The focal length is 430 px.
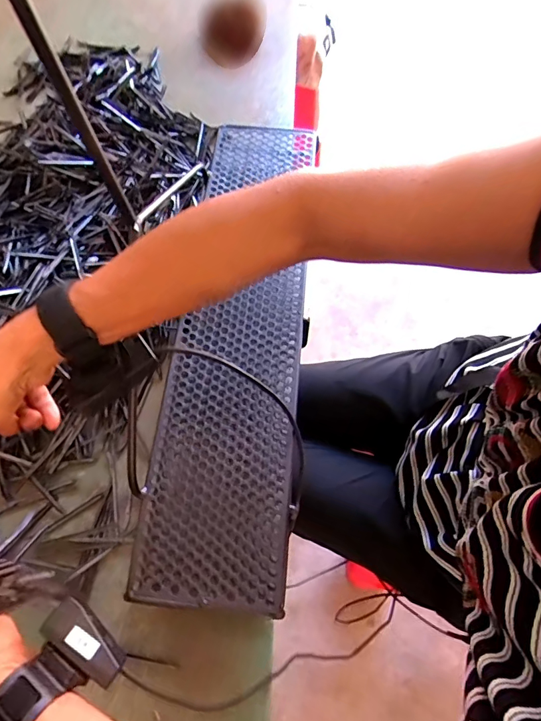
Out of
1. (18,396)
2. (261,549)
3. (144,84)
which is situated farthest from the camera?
(144,84)

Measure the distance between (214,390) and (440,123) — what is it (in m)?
0.312

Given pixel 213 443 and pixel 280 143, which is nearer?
pixel 213 443

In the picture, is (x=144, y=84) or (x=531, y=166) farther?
(x=144, y=84)

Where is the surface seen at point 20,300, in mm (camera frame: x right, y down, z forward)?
(-282, -68, 478)

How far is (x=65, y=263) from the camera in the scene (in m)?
0.520

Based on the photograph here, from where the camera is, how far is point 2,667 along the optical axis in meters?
0.315

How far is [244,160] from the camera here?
22.43 inches

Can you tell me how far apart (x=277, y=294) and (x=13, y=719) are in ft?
1.378

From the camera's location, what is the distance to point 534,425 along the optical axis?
0.265 m

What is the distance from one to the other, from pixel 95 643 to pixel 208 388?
0.239m

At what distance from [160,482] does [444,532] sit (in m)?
0.297

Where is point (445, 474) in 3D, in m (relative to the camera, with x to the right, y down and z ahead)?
(0.184, 0.119, 0.454)

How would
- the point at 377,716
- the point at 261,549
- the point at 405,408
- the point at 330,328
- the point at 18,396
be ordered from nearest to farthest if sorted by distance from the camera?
the point at 18,396
the point at 261,549
the point at 405,408
the point at 377,716
the point at 330,328

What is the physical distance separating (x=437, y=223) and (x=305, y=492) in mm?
397

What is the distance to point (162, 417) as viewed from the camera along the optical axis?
1.476ft

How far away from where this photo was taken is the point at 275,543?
406 millimetres

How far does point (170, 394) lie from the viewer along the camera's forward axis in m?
0.460

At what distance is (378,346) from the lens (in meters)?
1.209

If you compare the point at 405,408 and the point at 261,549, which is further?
the point at 405,408

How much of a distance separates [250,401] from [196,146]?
1.451 ft

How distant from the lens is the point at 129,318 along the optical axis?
301 mm

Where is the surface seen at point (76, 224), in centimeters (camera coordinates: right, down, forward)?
(-24.8, -17.5, 54.2)
